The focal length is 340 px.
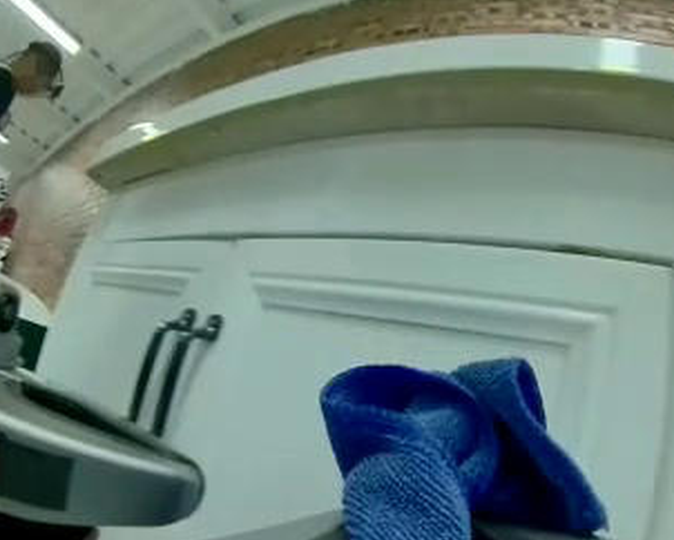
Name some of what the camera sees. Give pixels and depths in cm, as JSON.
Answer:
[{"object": "cabinet", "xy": [456, 311], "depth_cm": 16.6}]

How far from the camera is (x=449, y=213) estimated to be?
196 millimetres

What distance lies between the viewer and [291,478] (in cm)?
16.8

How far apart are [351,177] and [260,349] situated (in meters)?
0.135

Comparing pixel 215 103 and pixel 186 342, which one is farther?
pixel 215 103

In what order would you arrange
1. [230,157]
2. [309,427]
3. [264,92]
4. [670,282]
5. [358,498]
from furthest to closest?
[230,157]
[264,92]
[309,427]
[670,282]
[358,498]

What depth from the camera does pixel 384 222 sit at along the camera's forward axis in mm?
215

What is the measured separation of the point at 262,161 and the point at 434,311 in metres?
0.219

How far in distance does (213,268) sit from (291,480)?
0.583ft

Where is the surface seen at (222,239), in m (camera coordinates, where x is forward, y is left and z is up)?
(0.292, 0.096, 0.026)

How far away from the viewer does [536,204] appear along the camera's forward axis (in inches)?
6.76

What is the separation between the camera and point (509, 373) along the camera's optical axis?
0.083 m

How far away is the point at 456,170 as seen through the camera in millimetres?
209

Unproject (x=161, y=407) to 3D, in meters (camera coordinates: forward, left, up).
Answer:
(0.206, 0.118, -0.083)

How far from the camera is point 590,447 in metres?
0.104

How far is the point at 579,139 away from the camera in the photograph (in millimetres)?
179

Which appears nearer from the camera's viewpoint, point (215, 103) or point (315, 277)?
point (315, 277)

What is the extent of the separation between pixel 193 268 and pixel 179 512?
0.706 feet
